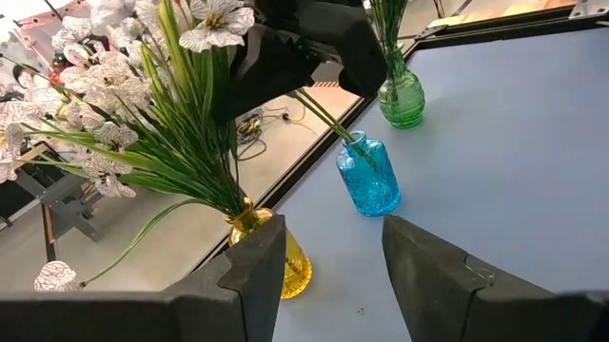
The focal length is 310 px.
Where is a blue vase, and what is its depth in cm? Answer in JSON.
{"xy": [363, 160], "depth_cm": 36.8}
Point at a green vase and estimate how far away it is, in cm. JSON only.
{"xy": [401, 91], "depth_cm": 49.0}
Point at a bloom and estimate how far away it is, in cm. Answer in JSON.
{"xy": [226, 23], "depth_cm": 18.6}
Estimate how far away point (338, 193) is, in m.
0.47
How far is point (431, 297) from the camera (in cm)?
7.3
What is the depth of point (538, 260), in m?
0.28
